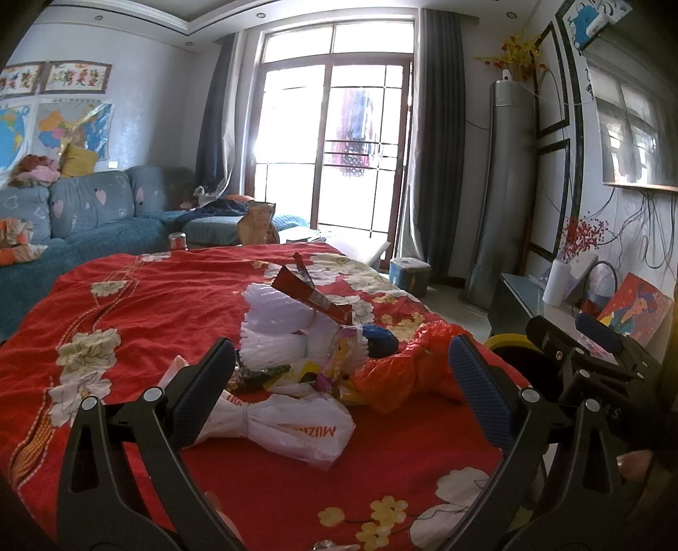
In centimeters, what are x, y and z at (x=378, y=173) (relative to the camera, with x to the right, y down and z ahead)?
(37.7, -92.8, 236.6)

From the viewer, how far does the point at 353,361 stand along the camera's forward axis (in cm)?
24.8

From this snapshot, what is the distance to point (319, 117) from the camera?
230.2 cm

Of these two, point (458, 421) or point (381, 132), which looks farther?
point (381, 132)

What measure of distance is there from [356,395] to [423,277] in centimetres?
178.3

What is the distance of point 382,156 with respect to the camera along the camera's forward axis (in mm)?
2303

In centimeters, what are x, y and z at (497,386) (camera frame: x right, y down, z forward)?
(5.2, 3.8, 6.9)

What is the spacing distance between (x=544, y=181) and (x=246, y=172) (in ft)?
9.34

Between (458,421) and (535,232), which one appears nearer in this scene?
(458,421)

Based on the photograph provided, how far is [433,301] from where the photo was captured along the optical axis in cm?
188.7

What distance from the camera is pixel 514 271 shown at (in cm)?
169.6

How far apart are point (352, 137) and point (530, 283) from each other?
2044 mm

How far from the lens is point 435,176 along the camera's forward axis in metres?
1.84

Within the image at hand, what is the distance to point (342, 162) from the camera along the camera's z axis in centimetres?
244.0

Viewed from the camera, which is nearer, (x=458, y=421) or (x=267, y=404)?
(x=267, y=404)

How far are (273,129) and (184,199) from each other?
4.122 feet

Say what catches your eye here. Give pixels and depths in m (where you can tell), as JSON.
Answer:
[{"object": "blue wad", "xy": [381, 339], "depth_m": 0.299}, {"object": "crumpled orange-red plastic bag", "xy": [407, 372], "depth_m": 0.240}, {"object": "blue sofa", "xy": [97, 216]}, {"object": "red flowered cloth", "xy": [139, 305], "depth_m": 0.360}, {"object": "knotted white plastic bag", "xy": [292, 428], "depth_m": 0.175}, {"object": "red snack wrapper", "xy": [313, 298], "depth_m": 0.251}]

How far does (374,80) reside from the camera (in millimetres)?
2062
